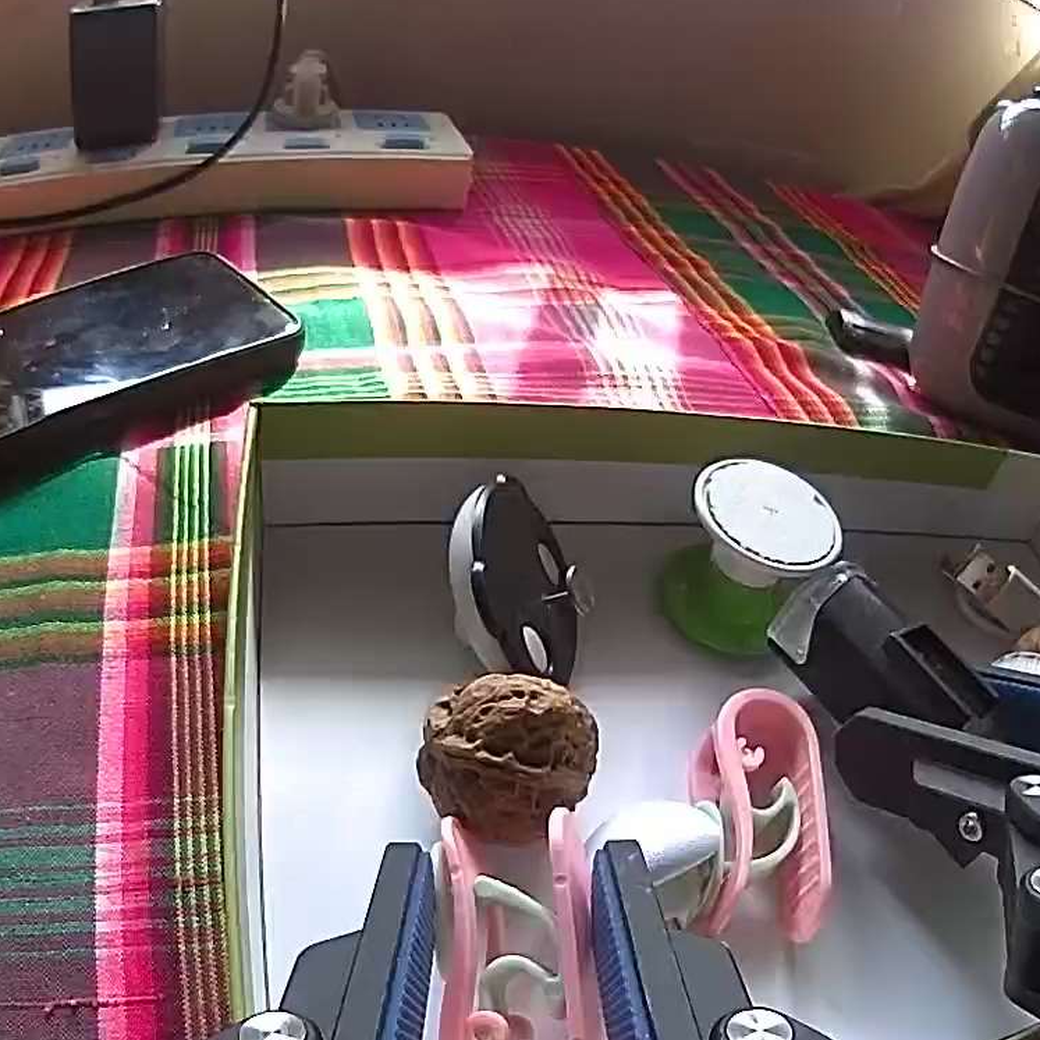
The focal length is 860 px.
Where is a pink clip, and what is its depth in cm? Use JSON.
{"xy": [508, 972], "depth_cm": 12.1}
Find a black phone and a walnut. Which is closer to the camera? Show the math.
Black phone: pixel (21, 387), depth ≈ 20.0 cm
Walnut: pixel (508, 742), depth ≈ 13.6 cm
Depths: 13.6 < 20.0
Closer: walnut
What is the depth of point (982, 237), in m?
0.245
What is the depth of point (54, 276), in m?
0.265
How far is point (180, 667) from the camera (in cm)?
16.7
